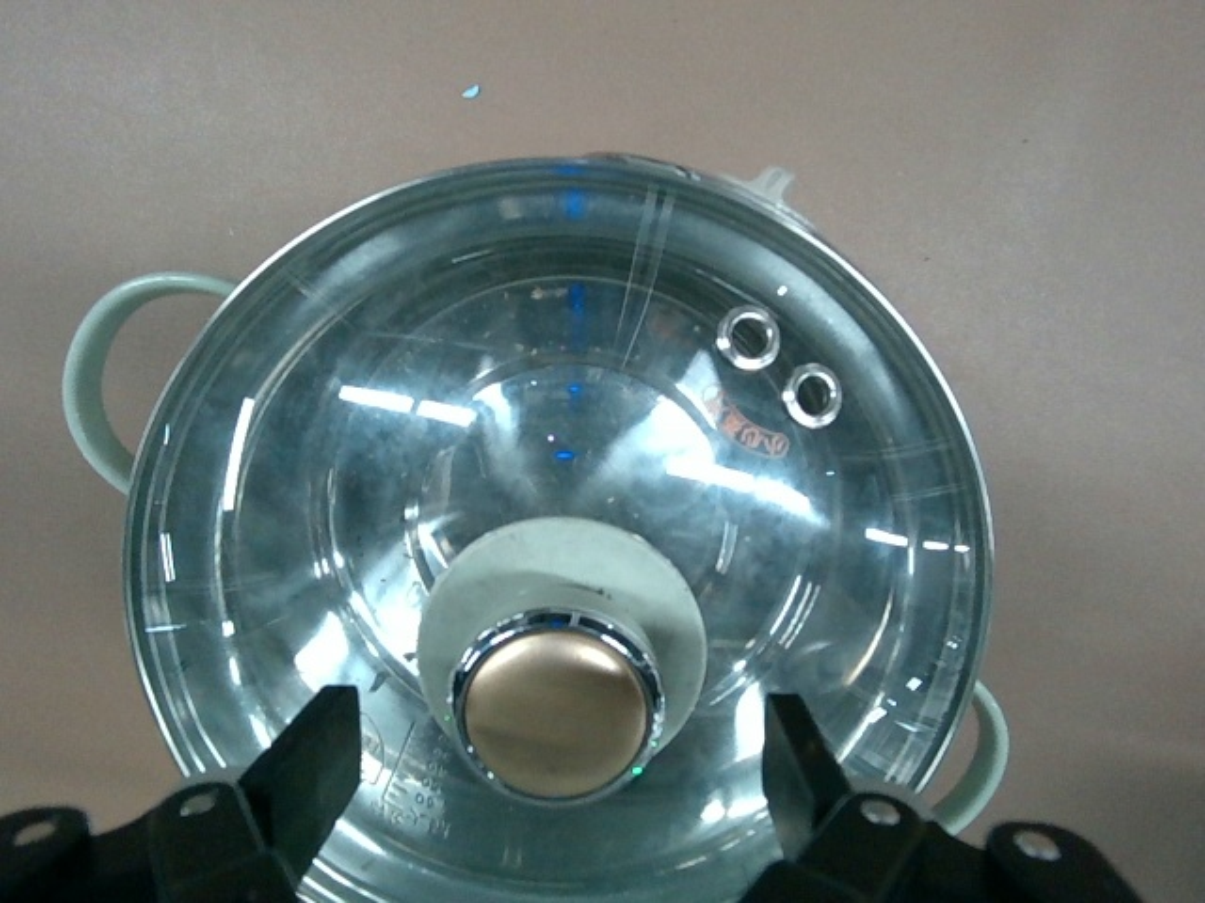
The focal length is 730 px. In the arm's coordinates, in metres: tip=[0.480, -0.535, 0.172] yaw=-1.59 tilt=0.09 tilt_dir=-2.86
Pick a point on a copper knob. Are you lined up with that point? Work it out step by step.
Copper knob: at (558, 710)
Where the gripper would land: (562, 735)
Gap right in the image ≈ 0.001 m
Gap up in the image ≈ 0.016 m
Image right, in the arm's axes = (cos(yaw), sin(yaw)) = (cos(-1.59), sin(-1.59)) = (-0.019, -1.000)
Image up, in the arm's axes = (-sin(yaw), cos(yaw)) = (1.000, -0.019)
Move = gap right · image right + gap up · image up = 0.001 · (-0.019, -1.000) + 0.016 · (1.000, -0.019) = (0.016, -0.001) m
Goal = tip + move = (0.480, -0.535) + (0.016, -0.001) = (0.496, -0.536) m
Length of the move = √(0.016² + (-0.001)²) = 0.016 m
Lined up (within 0.02 m)? 0.016 < 0.02, so yes
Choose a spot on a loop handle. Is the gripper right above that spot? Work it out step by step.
Loop handle: at (98, 354)
Where the gripper would land: (562, 735)
Gap right in the image ≈ -0.129 m
Gap up in the image ≈ 0.088 m
Image right, in the arm's axes = (cos(yaw), sin(yaw)) = (cos(-1.59), sin(-1.59)) = (-0.019, -1.000)
Image up, in the arm's axes = (-sin(yaw), cos(yaw)) = (1.000, -0.019)
Move = gap right · image right + gap up · image up = -0.129 · (-0.019, -1.000) + 0.088 · (1.000, -0.019) = (0.090, 0.127) m
Goal = tip + move = (0.480, -0.535) + (0.090, 0.127) = (0.570, -0.408) m
Length of the move = √(0.090² + 0.127²) = 0.156 m
Lined up (within 0.02 m)? 0.156 ≥ 0.02, so no
